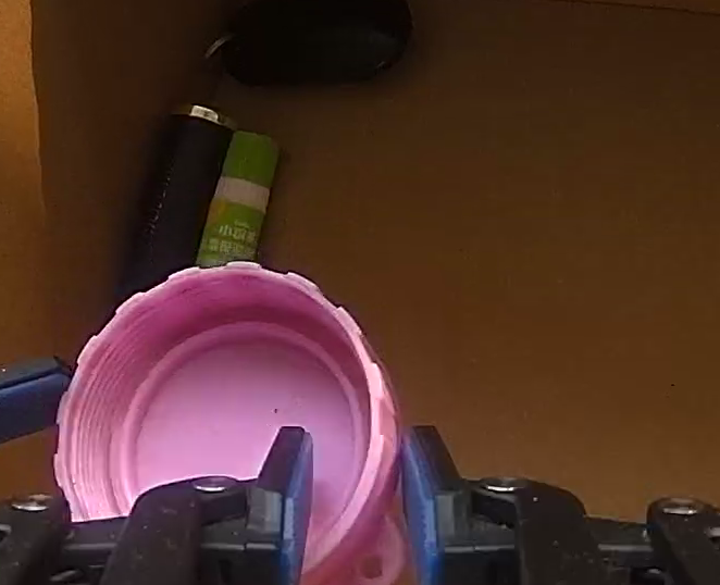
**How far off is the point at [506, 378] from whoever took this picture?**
That's 0.211 m.

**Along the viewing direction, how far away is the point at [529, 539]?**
About 0.087 m from the camera.

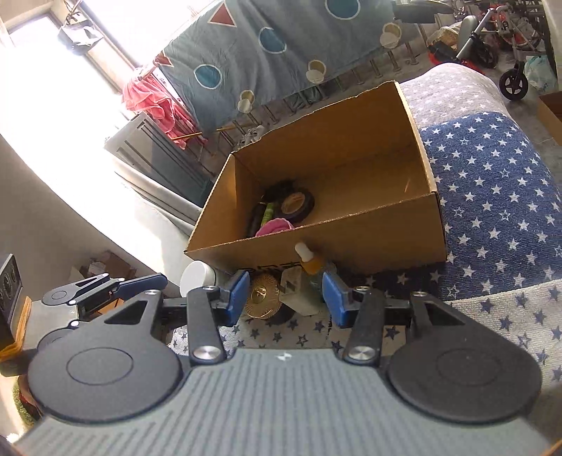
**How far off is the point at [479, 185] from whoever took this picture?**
That's 0.276 m.

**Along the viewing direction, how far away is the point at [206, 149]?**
About 2.256 m from the camera.

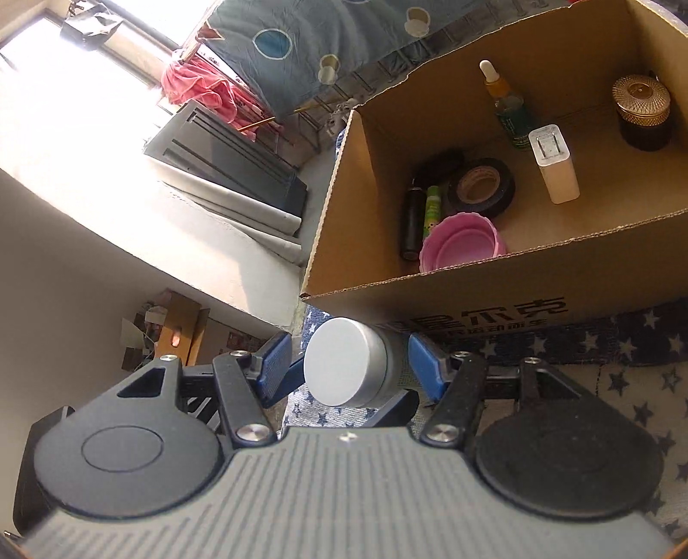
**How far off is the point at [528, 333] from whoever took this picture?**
That's 0.212 m.

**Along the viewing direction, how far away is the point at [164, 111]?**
About 1.782 m from the camera.

